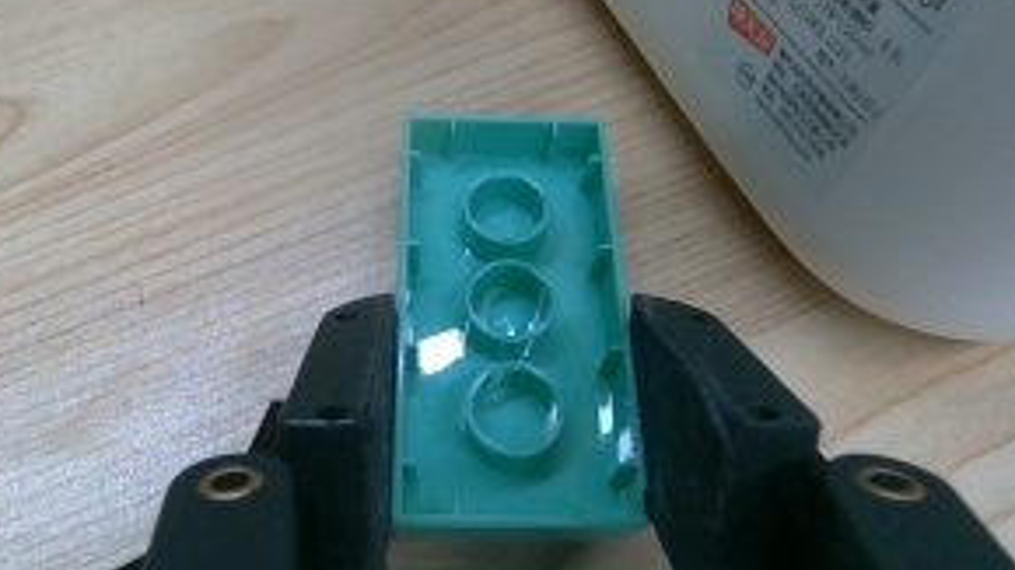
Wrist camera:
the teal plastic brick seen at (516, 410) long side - 5.7 centimeters
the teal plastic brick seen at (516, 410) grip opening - 2.8 centimeters
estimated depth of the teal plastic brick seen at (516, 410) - 9.2 centimeters
